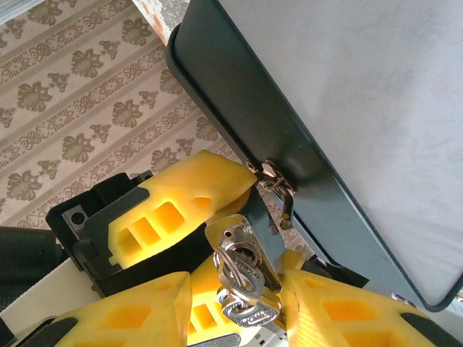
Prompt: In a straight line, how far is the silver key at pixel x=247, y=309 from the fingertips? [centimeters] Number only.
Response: 1.1

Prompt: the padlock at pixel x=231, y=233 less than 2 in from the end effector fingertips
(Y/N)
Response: Y

